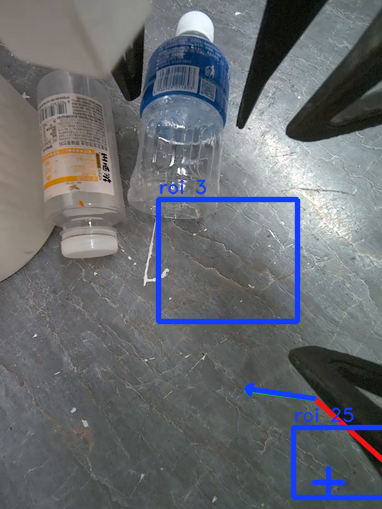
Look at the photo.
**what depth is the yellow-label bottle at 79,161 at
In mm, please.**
The camera is 150 millimeters from the yellow-label bottle at 79,161.

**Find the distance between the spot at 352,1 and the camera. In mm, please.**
It's roughly 193 millimeters from the lens.

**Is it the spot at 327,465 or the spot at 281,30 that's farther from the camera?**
That would be the spot at 327,465.

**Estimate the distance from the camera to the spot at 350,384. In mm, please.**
Around 77 millimeters.

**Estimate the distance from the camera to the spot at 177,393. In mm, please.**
The spot at 177,393 sits about 181 millimeters away.

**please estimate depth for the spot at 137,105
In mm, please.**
210 millimeters from the camera.

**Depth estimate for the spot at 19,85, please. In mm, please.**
It's about 232 millimeters away.

